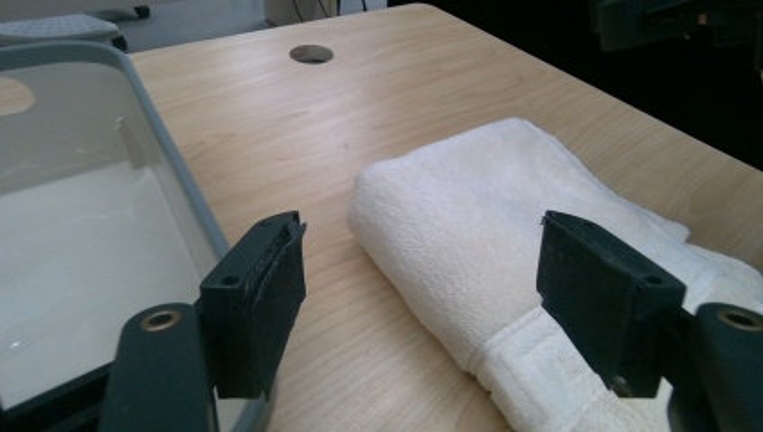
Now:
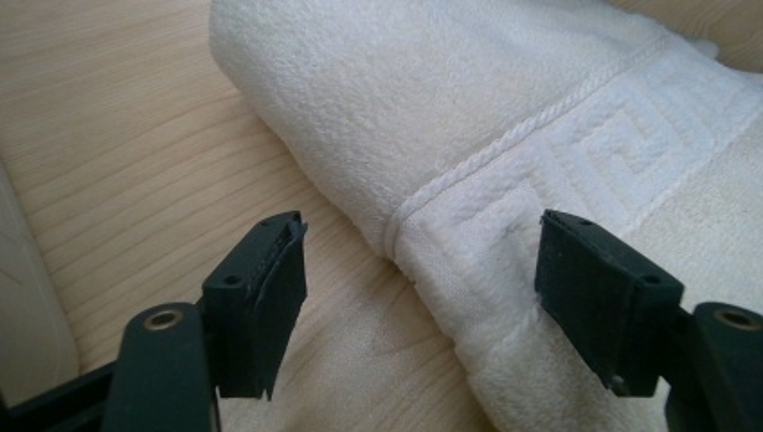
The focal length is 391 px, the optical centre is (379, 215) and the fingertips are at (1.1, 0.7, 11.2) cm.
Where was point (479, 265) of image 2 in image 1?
[536, 384]
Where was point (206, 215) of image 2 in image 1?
[338, 331]
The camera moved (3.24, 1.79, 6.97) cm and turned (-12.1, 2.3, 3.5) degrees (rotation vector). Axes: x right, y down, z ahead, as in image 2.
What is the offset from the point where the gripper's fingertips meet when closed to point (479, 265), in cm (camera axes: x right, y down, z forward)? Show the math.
In image 1: (536, 384)
Lens distortion: small, but there's too little parallax to triangulate reliably
Estimated depth ≈ 9.6 cm
Right of the camera = (x - centre x) * depth / focal length = (479 - 379) * 9.6 / 391 = 2.5 cm
Down from the camera = (y - centre y) * depth / focal length = (265 - 215) * 9.6 / 391 = 1.2 cm
Offset = (right, down, depth) - fingertips = (2.5, 1.2, 9.6) - (1.1, 0.7, 11.2) = (1.4, 0.5, -1.6) cm
Between the fingers? yes
